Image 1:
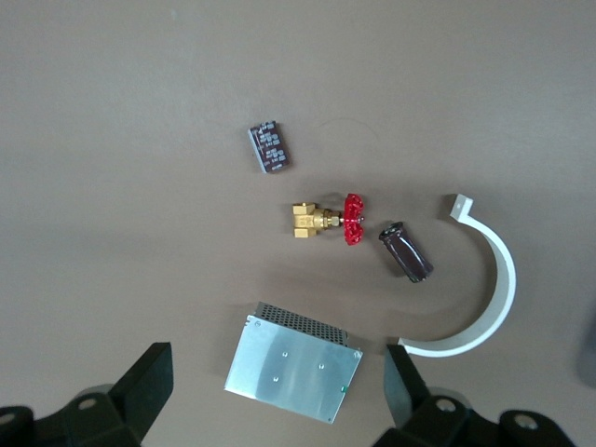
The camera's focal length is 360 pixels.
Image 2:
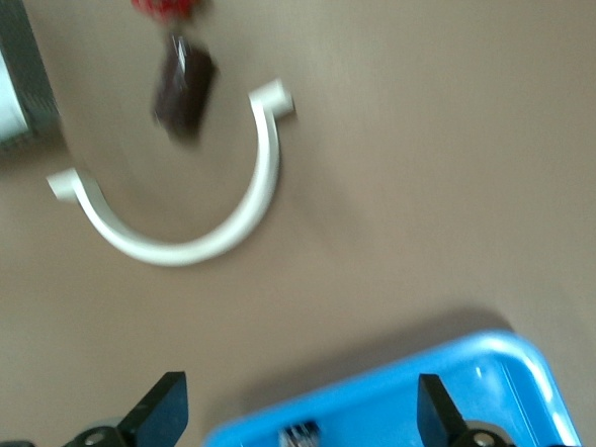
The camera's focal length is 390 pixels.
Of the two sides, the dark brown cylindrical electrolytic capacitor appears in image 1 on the right.
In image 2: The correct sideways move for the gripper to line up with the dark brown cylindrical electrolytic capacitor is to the left.
